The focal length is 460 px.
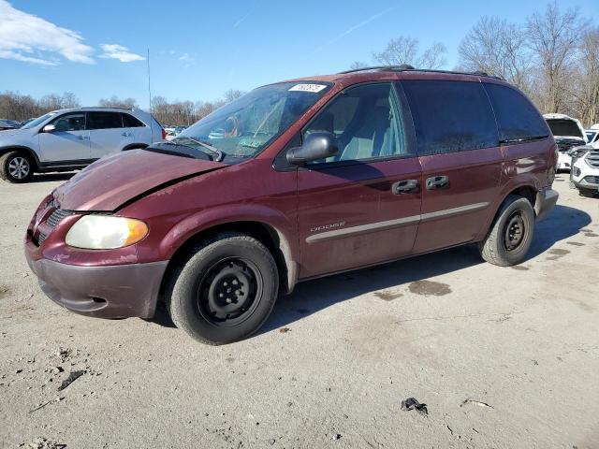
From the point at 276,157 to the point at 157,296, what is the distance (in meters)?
1.20

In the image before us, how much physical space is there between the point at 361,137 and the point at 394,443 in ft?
7.39

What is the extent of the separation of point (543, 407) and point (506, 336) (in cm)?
85

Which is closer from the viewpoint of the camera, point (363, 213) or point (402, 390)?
point (402, 390)

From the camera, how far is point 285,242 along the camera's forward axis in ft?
10.7

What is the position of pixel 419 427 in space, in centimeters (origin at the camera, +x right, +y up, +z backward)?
(62, -104, -238)

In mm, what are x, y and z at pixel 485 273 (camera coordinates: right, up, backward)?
(1880, -497, -4703)

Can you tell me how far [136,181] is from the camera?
2920 mm

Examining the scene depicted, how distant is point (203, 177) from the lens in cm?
297

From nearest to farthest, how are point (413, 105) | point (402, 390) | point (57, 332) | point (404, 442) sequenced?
point (404, 442), point (402, 390), point (57, 332), point (413, 105)

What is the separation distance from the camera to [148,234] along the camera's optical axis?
276 cm

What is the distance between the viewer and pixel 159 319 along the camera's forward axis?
138 inches

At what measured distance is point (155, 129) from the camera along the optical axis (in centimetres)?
1221

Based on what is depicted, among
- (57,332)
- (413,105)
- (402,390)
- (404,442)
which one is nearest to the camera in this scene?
(404,442)

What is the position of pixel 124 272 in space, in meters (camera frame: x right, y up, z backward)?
(-1.03, -0.28, -2.75)

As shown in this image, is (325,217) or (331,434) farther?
(325,217)

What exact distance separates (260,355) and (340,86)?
2078 millimetres

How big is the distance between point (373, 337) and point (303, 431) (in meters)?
1.13

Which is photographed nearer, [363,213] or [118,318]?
[118,318]

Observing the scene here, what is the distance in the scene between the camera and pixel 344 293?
4.10 meters

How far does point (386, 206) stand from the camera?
365 centimetres

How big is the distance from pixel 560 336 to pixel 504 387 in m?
0.97

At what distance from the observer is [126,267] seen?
9.00 feet
